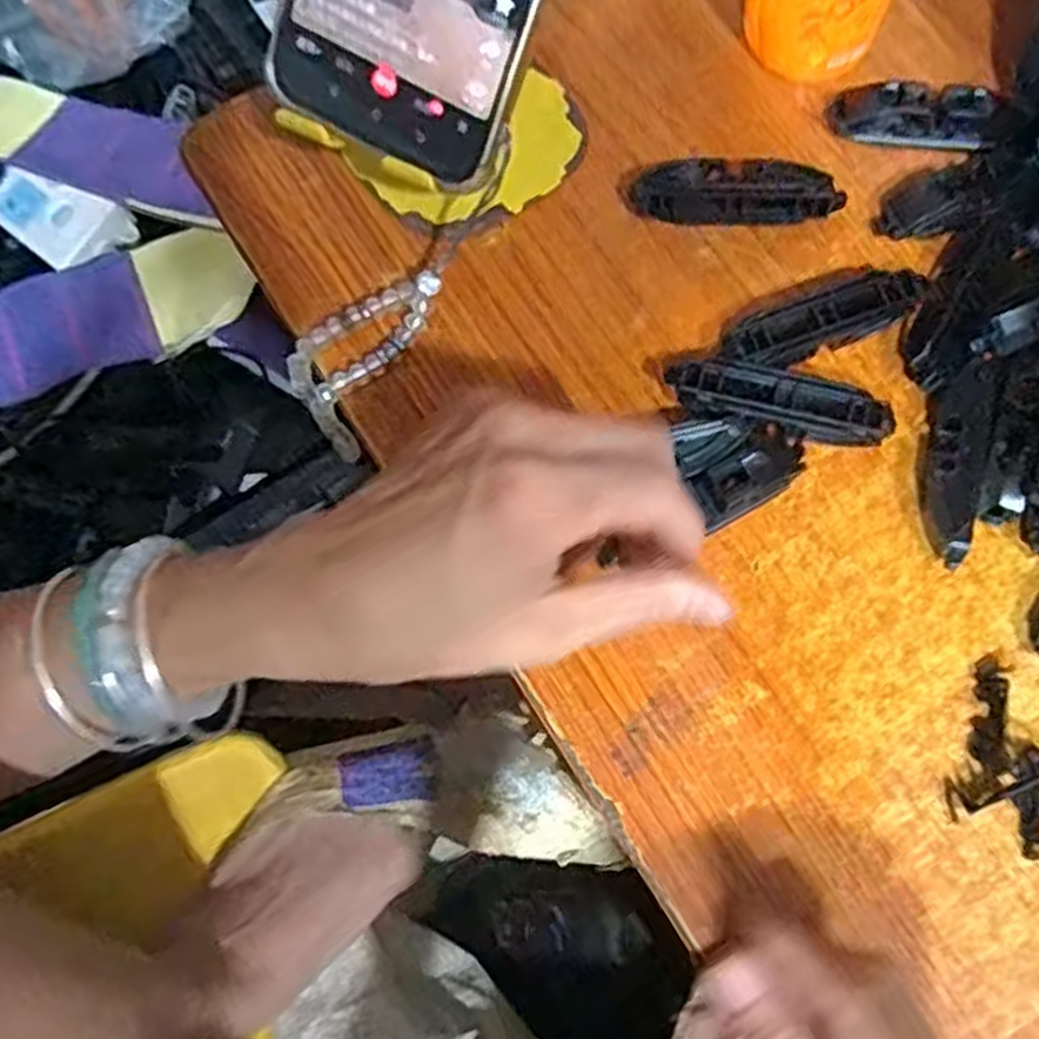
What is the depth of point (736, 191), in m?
0.338
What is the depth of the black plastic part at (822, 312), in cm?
32.9
